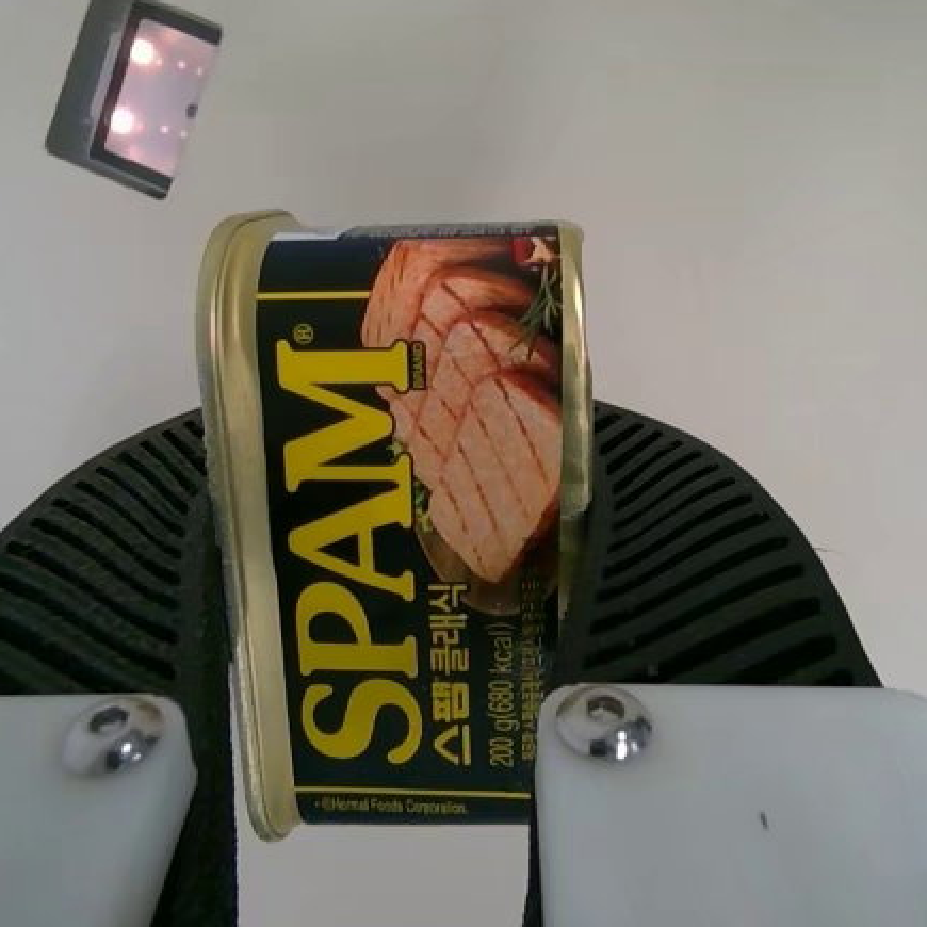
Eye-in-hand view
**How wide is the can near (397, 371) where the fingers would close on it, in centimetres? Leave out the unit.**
4.7

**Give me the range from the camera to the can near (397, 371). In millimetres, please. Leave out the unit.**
103

